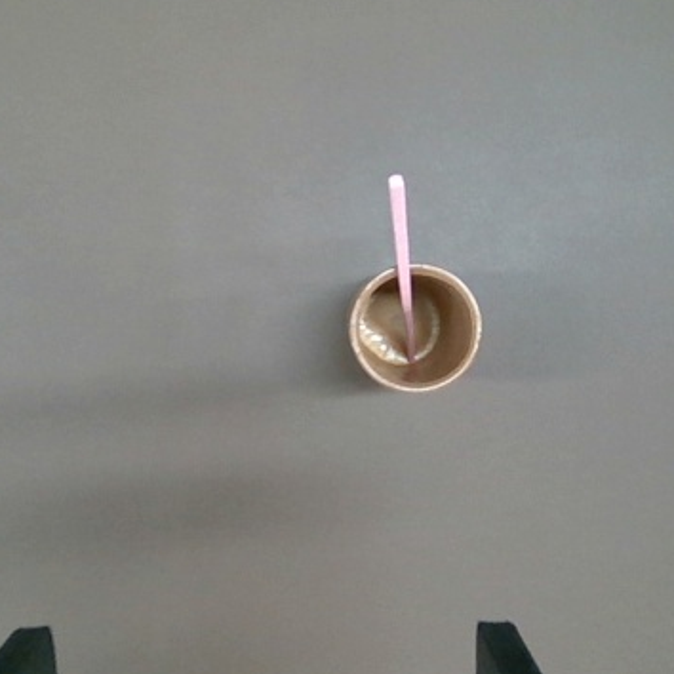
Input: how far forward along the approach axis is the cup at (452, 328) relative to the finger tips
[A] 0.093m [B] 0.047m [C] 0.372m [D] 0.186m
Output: C
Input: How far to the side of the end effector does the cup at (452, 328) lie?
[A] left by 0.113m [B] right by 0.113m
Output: B
